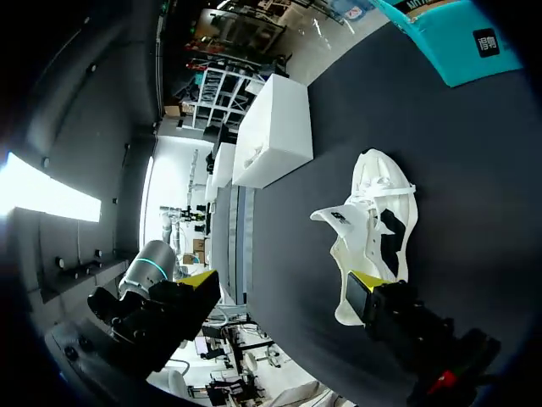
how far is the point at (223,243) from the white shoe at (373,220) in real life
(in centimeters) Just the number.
158.6

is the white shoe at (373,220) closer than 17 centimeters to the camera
no

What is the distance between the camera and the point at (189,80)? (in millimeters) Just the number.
2232

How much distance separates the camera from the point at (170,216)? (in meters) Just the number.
1.371

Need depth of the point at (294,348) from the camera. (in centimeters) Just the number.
47.2

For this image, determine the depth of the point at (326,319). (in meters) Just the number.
0.376

